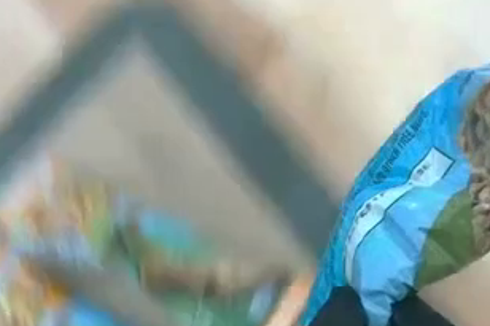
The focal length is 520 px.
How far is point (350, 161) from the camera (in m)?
0.204
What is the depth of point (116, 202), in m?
0.209
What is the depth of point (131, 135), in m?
0.230
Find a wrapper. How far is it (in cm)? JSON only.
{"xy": [441, 197], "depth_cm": 9.9}
